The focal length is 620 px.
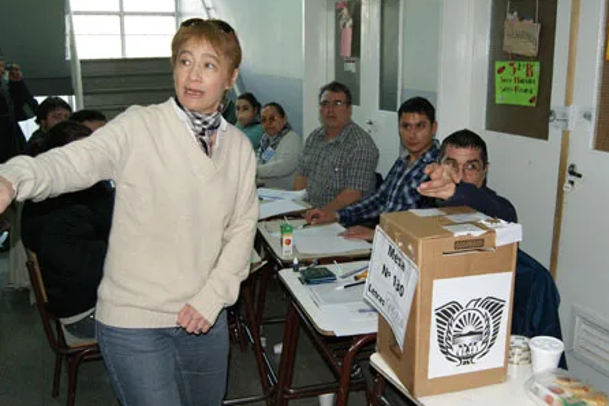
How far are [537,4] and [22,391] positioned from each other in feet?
10.4

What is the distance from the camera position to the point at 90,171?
4.80ft

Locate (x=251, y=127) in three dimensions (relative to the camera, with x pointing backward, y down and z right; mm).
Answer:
(-5161, -622, -433)

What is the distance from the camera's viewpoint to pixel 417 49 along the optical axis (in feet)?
12.3

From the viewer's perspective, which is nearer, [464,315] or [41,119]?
[464,315]

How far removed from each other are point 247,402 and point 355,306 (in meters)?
0.97

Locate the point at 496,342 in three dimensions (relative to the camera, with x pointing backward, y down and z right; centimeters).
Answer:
(-141, 32, 45)

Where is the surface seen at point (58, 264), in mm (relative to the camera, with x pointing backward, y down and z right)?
(-2444, 239, -952)

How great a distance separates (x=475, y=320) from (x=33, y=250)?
186 cm

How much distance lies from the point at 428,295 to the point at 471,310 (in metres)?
0.12

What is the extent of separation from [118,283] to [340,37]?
3.88 m

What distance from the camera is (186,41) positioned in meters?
1.56

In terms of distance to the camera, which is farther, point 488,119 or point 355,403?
point 488,119

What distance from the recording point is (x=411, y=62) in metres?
3.84

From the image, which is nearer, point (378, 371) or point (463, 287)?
point (463, 287)

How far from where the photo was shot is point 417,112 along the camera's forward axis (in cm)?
289

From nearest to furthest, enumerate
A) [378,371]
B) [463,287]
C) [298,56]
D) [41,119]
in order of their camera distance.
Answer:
[463,287] → [378,371] → [41,119] → [298,56]

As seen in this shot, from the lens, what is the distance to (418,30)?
12.2ft

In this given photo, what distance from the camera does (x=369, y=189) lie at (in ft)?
11.9

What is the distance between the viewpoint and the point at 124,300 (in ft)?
5.23

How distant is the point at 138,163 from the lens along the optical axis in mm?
1542

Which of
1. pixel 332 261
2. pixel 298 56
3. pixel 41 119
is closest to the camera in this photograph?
pixel 332 261

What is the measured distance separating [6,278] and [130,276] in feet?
11.4
